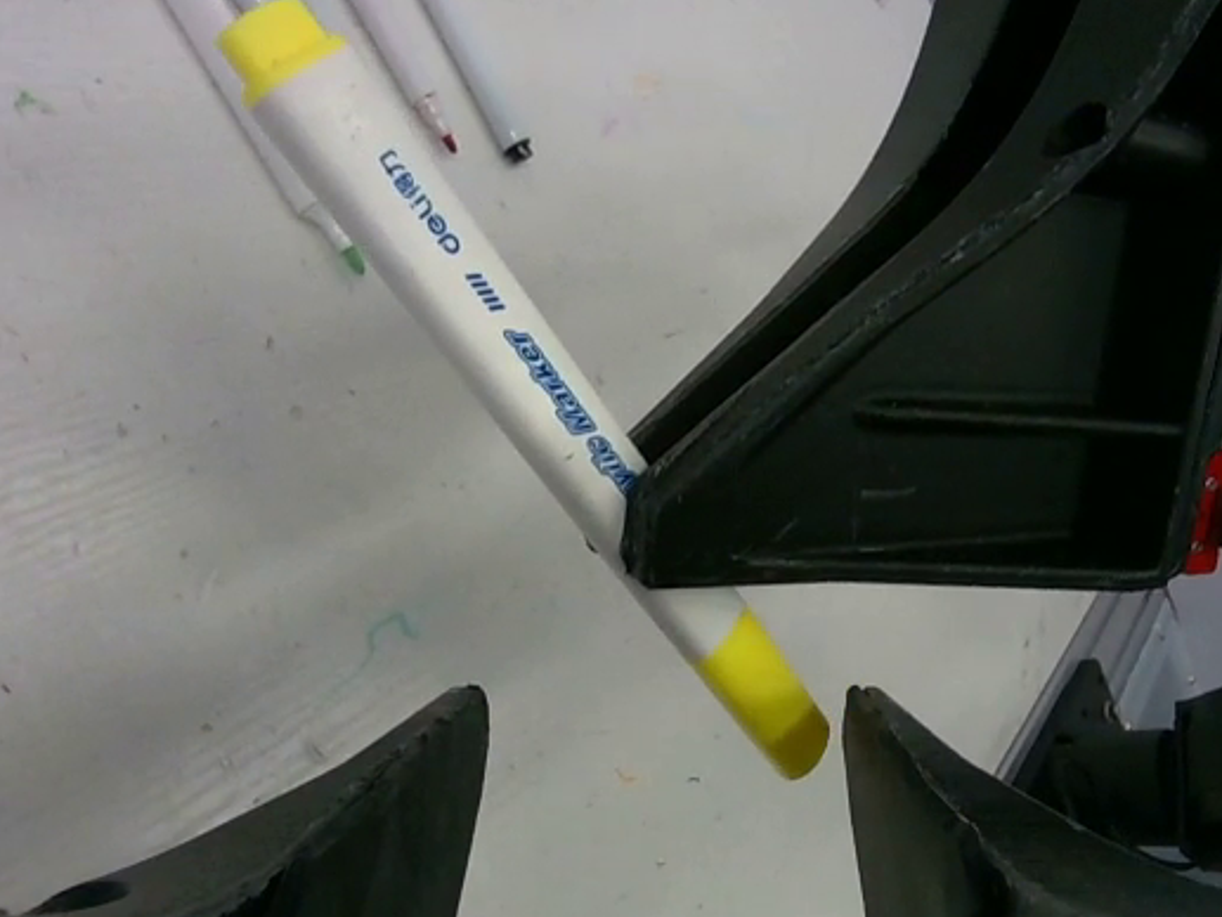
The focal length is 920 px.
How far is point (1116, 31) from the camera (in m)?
0.12
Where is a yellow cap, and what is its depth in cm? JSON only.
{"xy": [275, 38], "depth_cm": 9.1}
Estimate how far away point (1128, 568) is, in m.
0.14
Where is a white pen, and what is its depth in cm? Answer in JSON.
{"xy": [459, 46], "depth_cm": 30.1}
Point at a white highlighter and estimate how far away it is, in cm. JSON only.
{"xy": [339, 126], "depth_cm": 9.5}
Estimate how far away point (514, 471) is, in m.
0.29
